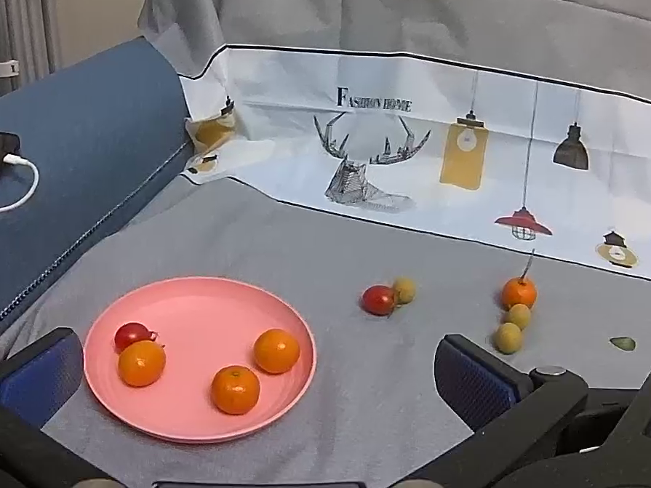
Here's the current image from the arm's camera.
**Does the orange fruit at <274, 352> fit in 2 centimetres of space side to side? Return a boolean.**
False

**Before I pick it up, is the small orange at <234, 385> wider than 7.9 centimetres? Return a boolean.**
False

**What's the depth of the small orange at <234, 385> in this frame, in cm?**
40.4 centimetres.

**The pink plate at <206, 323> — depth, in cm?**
50.1 centimetres.

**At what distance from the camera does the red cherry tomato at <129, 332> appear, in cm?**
45.6 centimetres.

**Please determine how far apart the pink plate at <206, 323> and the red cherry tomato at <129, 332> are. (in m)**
0.078 metres.

